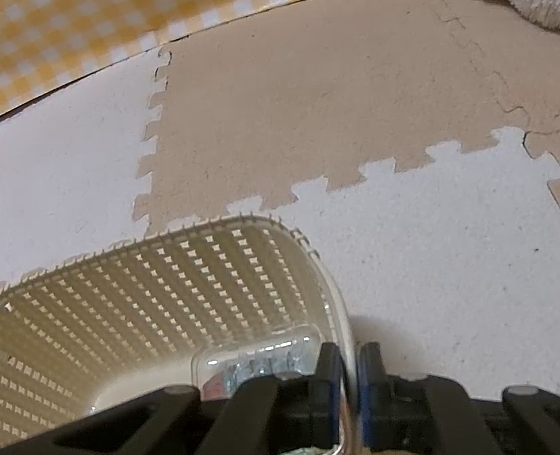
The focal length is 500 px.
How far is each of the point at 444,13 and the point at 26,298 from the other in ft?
1.392

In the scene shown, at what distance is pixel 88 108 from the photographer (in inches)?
20.73

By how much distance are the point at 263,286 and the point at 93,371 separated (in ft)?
0.439

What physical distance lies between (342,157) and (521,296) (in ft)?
0.534

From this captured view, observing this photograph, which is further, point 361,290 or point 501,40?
point 501,40

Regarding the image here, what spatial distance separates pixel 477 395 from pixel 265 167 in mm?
223

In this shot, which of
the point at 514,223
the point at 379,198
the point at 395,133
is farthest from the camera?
the point at 395,133

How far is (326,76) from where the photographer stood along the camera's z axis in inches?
16.69

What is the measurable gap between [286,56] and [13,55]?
34.7cm

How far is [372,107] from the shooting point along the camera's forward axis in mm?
380

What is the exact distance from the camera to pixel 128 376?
11.43 inches

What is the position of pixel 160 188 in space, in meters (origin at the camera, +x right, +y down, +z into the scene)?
(-0.097, -0.031, 0.399)

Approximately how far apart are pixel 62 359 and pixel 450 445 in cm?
26.6

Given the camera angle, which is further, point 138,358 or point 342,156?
point 342,156

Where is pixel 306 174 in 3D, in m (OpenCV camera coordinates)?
(0.018, -0.038, 0.358)

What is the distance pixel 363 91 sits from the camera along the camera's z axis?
396mm

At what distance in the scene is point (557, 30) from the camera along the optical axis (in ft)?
1.236

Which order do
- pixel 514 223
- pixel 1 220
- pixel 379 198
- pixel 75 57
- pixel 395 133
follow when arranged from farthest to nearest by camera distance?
pixel 75 57
pixel 1 220
pixel 395 133
pixel 379 198
pixel 514 223

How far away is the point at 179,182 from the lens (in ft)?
1.299

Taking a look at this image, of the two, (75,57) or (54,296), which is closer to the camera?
(54,296)

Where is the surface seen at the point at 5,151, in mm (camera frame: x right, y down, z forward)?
(-336, -90, 542)

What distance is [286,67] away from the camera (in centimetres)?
45.0

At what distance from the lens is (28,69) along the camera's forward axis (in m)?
0.552
